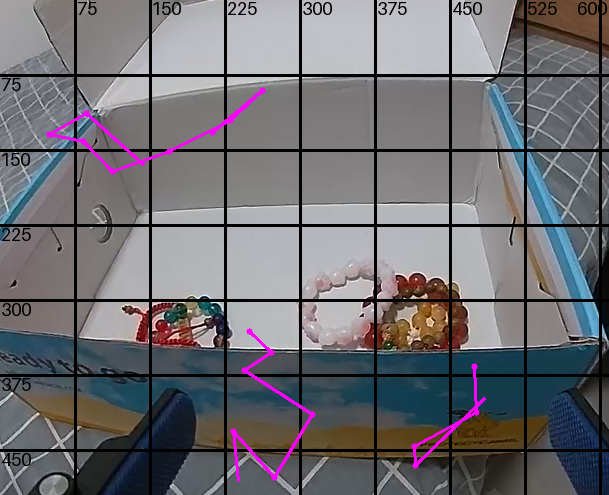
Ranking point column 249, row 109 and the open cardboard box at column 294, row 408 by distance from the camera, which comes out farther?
point column 249, row 109
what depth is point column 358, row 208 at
38.2 cm
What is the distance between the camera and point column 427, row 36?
33.4 cm
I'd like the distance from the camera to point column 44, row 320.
28.7 cm
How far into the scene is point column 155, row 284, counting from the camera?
35.1 cm
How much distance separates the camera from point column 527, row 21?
70.6 cm
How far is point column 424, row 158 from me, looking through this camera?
34.5 cm
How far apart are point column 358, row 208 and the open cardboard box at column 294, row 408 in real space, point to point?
22.8 cm
